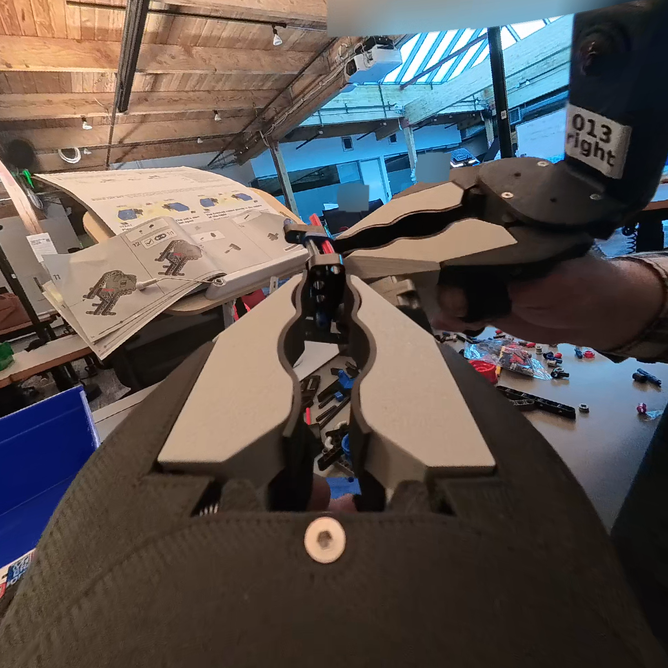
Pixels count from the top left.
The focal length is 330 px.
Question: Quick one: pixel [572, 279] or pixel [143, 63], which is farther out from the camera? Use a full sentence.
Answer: Between pixel [143, 63] and pixel [572, 279], the greater distance from the camera belongs to pixel [143, 63].

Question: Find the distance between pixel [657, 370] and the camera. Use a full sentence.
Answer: Pixel [657, 370] sits 33.2 cm from the camera.

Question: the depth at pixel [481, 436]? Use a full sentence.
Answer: By my estimate, pixel [481, 436] is 7.1 cm from the camera.

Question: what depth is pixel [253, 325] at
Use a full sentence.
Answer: The distance from the camera to pixel [253, 325] is 10.1 cm.

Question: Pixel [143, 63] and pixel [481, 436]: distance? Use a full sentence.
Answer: Going straight from pixel [143, 63] to pixel [481, 436] covers 535.9 cm.

